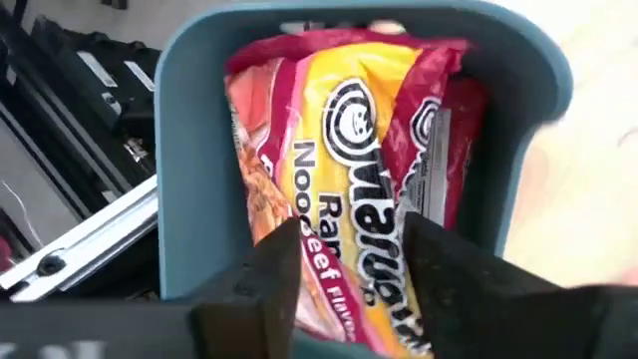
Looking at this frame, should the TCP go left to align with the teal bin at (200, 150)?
Yes.
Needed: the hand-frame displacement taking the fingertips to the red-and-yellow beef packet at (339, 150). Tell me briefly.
3mm to the left, 27mm up and 10mm forward, gripper frame.
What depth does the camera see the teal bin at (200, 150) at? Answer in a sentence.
I'd say 149mm.
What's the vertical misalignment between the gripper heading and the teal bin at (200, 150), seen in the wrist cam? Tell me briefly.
16mm up relative to the gripper axis.
